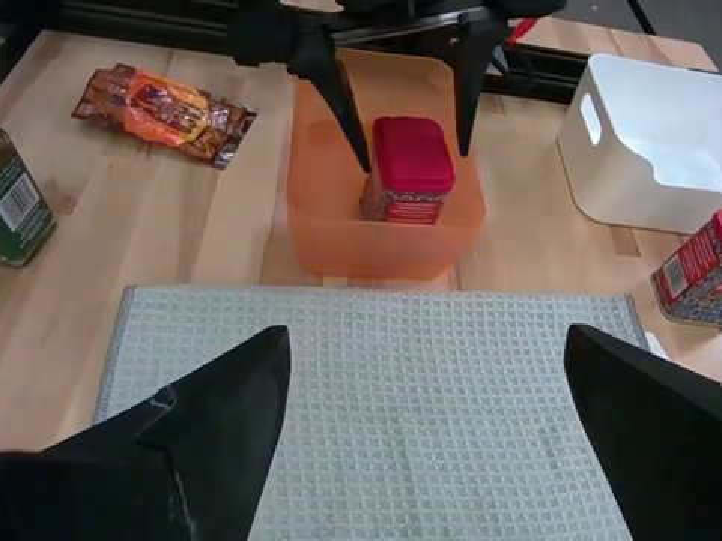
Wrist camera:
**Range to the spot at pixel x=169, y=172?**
Roughly 0.386m.

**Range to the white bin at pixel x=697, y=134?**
Roughly 0.480m.

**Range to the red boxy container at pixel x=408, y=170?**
Roughly 0.300m.

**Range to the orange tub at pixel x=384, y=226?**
Roughly 0.298m.

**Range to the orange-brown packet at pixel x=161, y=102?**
Roughly 0.410m.

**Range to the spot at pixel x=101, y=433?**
Roughly 0.064m.

